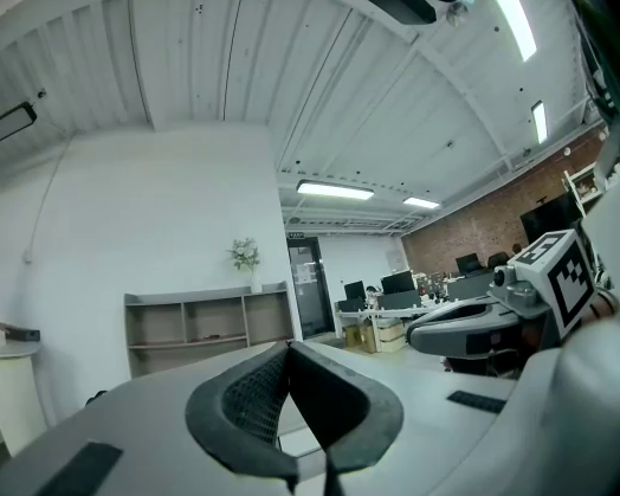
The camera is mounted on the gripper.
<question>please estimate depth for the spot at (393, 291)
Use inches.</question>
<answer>Around 113.5 in.</answer>
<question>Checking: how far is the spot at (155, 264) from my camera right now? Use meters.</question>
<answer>Somewhere near 0.819 m.</answer>
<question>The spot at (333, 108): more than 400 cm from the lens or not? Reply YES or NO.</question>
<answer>NO</answer>
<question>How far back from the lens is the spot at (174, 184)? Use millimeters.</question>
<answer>I'd say 1013 mm.</answer>
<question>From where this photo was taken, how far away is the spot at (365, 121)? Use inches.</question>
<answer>Depth: 72.9 in.</answer>
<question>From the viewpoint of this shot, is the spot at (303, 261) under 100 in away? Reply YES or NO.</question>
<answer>NO</answer>
